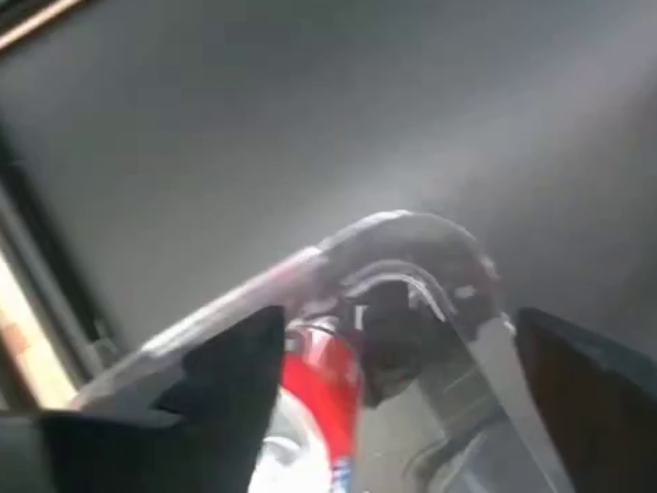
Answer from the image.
Q1. Between the spot at [654, 397] and the spot at [294, 271], how much farther out is the latter? I need it in inches. Number only.
A1. 7.8

Q2. What is the distance between the camera and the spot at [248, 226]? I need it in inches. Number only.
A2. 10.4

Q3. Which one is more distant from the lens: the spot at [523, 456] or the spot at [292, 108]?
A3. spot at [292, 108]

Q4. I'd like the distance from the camera to the spot at [420, 219]. I need it in inches. Number only.
A4. 10.0

Q5. How far is the spot at [77, 358] from me, looking through this camera? I need it in inches. Number only.
A5. 9.8

Q6. Quick check: how far is the spot at [294, 271] from the spot at [292, 108]? I need it in inches. Number only.
A6. 3.9

